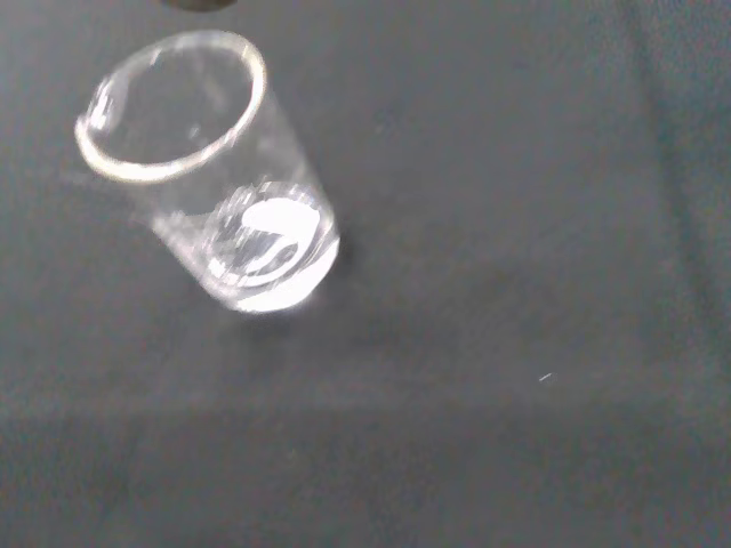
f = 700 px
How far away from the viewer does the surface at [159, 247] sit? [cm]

That's 33.9cm.

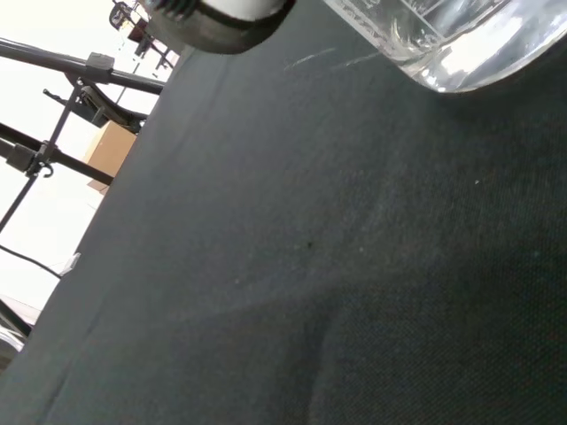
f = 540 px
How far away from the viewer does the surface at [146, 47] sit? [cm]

That's 475.0cm.

